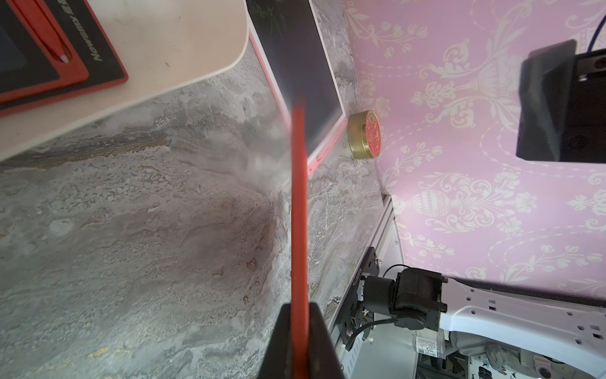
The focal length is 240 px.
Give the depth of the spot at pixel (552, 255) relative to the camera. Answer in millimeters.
583 mm
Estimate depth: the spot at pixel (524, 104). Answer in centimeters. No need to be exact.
12 cm
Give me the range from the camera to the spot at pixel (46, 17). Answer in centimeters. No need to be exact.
13 cm
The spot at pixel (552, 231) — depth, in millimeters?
561 mm
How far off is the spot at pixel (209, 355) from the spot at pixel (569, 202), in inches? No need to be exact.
29 in
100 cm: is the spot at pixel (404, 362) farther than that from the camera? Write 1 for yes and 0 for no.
0
